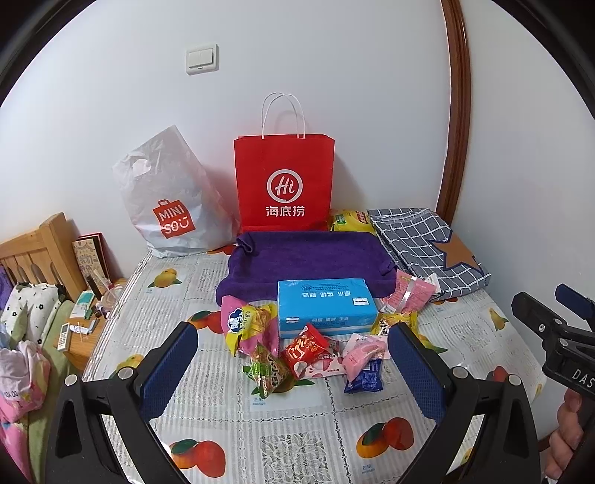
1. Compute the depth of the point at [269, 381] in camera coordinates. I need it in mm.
It's about 249 mm away.
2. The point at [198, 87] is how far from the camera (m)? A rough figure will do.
0.45 m or so.
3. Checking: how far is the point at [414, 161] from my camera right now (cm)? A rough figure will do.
The depth is 62 cm.
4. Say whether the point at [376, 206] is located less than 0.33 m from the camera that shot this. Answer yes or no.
no
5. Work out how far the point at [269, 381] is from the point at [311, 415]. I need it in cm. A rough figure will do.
Around 8 cm, point to point.
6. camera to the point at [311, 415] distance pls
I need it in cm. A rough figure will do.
Roughly 25 cm.
